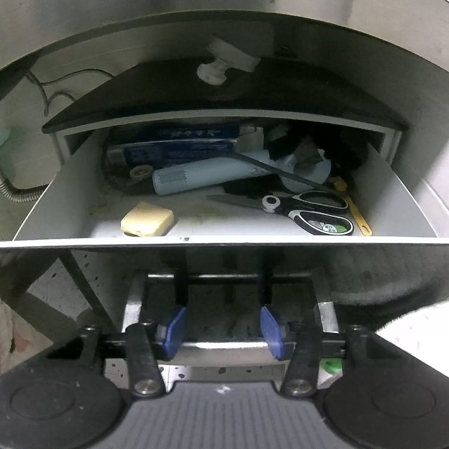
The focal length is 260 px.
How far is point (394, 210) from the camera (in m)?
0.246
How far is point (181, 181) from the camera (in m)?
0.332
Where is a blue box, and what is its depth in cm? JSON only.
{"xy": [174, 147], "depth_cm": 35.3}
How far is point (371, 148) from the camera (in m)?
0.277
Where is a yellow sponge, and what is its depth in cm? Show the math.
Position in the image: (147, 219)
Edges: (123, 217), (175, 222)
Size in the image = √((175 - 123)² + (222 - 217)²) = 52 px
Physical size ≈ 6.5 cm
Distance = focal length × physical size / size in the image = 260 × 6.5 / 52 = 32.5 cm
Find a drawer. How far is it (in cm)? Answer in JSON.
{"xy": [53, 207], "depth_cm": 24.2}
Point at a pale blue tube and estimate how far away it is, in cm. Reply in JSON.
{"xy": [205, 176], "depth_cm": 33.5}
